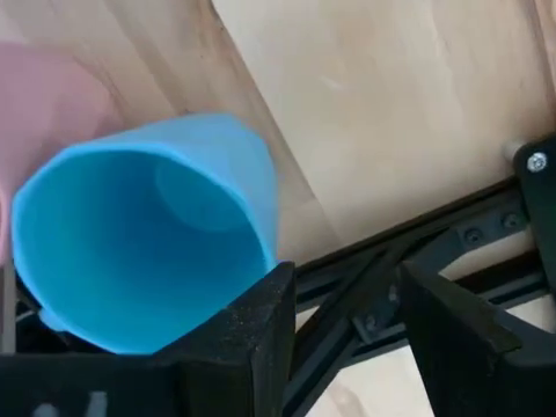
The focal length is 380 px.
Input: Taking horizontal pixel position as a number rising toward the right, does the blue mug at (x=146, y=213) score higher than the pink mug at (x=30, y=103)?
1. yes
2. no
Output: 1
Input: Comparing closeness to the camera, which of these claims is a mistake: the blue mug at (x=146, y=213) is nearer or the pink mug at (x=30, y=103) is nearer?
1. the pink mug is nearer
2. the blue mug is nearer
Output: 2
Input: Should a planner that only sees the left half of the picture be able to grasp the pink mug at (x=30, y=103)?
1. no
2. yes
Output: 2
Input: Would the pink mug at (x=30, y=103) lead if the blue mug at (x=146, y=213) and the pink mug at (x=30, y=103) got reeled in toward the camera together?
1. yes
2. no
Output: 1
